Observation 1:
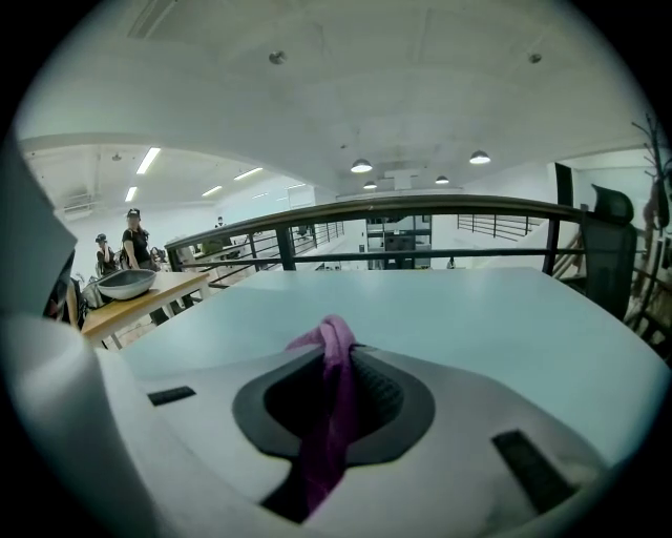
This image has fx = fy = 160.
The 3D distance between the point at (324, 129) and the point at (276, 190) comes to 245 centimeters.
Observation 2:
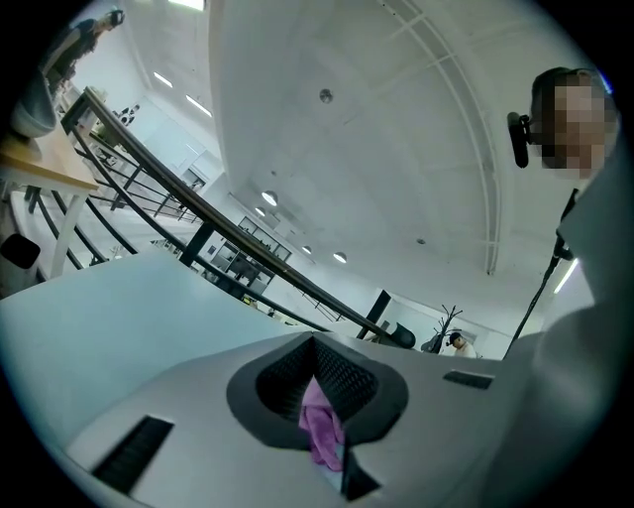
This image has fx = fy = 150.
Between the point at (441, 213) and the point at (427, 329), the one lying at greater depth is the point at (427, 329).
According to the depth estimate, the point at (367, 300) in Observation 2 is 482 centimeters from the camera.
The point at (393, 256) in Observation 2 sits 423 centimeters from the camera.
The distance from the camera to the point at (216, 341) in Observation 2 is 30 centimeters.
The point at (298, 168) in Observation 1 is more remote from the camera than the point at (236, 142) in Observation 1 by 153 centimeters.
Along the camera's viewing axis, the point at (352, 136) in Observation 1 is 318 centimeters out.
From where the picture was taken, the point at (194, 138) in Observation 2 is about 292 centimeters away.
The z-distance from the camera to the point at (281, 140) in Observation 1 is 250 centimeters.
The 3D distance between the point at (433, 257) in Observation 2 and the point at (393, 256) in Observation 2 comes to 116 centimeters.
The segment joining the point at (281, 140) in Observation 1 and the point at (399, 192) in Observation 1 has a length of 433 centimeters.
